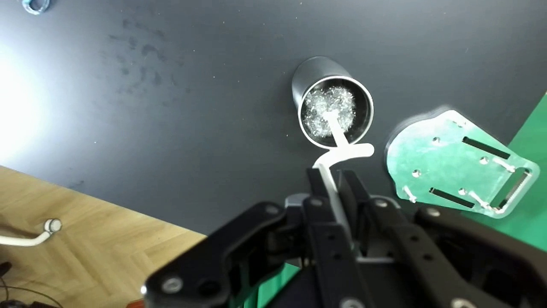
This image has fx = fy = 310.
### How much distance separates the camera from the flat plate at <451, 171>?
23.5 inches or so.

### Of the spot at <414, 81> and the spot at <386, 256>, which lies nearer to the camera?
The spot at <386, 256>, it seems.

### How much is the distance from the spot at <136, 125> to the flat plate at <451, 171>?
24.2 inches or so.

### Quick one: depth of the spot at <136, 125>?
That's 24.3 inches.

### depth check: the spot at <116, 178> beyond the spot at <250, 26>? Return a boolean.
true

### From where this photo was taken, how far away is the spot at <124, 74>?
About 22.9 inches from the camera.

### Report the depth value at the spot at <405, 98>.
Around 22.5 inches.

